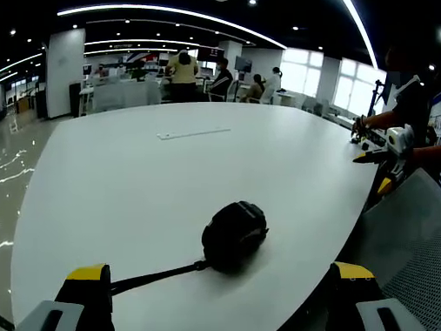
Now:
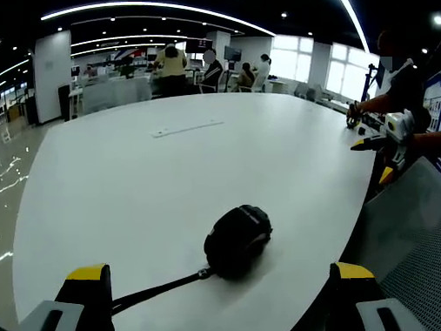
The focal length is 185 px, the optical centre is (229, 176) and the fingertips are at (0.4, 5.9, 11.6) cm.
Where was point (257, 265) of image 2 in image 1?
[254, 260]
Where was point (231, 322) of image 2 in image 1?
[224, 314]
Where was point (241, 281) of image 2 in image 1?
[236, 275]
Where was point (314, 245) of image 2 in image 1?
[311, 246]
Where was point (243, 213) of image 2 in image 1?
[240, 208]
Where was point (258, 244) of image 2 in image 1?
[254, 240]
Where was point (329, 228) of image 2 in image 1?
[326, 232]
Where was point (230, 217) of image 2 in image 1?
[228, 210]
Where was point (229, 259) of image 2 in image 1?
[224, 251]
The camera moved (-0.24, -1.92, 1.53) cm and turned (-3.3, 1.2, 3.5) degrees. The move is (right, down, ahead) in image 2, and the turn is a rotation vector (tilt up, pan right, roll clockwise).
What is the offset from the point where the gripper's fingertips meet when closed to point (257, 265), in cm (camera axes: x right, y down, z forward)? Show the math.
In image 1: (254, 260)
Lens distortion: too large to triangulate
Depth by eye ≈ 23.9 cm
Right of the camera ≈ 4.0 cm
Down from the camera ≈ 12.6 cm
Offset = (right, down, depth) - fingertips = (4.0, 12.6, 23.9) - (0.4, 5.9, 11.6) = (3.6, 6.7, 12.3) cm
Between the fingers? no
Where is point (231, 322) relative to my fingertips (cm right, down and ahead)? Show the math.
In image 1: (224, 314)
Lens distortion: too large to triangulate
Depth by eye ≈ 16.7 cm
Right of the camera ≈ 0.3 cm
Down from the camera ≈ 17.2 cm
Offset = (right, down, depth) - fingertips = (0.3, 17.2, 16.7) - (0.4, 5.9, 11.6) = (-0.1, 11.3, 5.1) cm
Between the fingers? no
